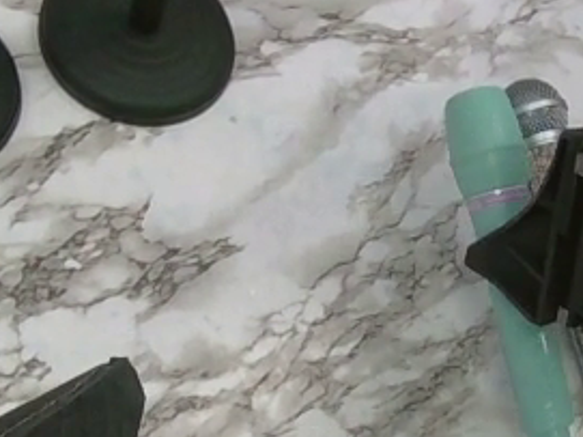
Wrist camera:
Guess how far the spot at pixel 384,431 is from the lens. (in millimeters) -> 478 millimeters or so.
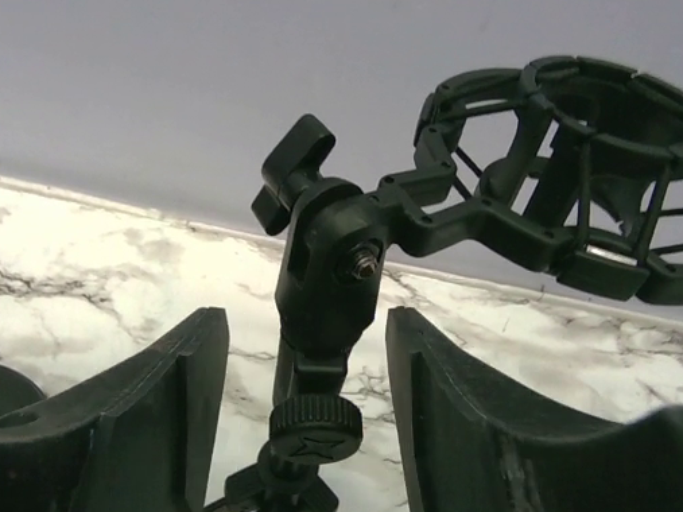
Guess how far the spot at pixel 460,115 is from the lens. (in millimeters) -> 147 millimeters or so.
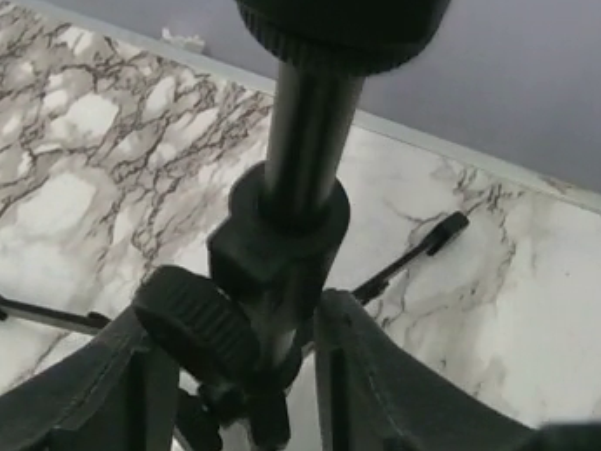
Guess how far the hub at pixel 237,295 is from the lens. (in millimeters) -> 127 millimeters or so.
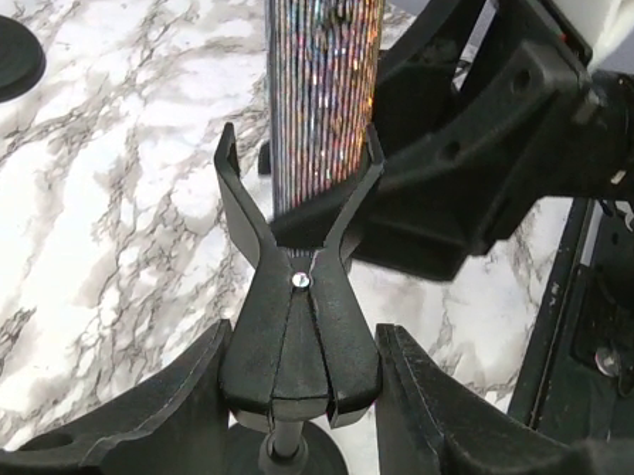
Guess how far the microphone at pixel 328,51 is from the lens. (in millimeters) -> 179 millimeters or so.
